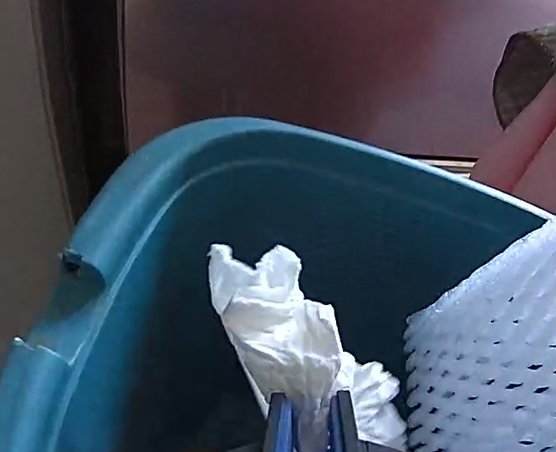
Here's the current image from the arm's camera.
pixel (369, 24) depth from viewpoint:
448 mm.
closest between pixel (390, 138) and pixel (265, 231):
Pixel (265, 231).
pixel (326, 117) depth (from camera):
528 mm.
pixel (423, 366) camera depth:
155 mm.
